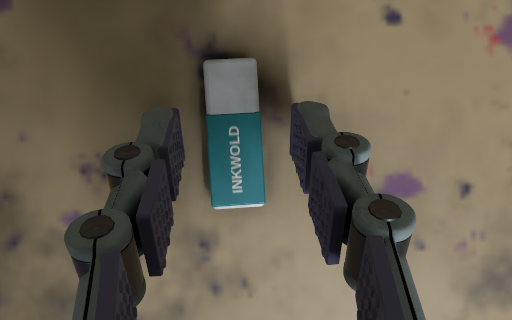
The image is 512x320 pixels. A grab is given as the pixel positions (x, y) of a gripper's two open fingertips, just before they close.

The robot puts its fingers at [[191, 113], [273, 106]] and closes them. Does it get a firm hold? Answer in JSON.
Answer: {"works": true}

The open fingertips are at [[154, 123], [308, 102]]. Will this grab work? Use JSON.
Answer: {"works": true}

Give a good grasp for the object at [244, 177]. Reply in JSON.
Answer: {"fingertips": [[181, 136], [287, 132]]}

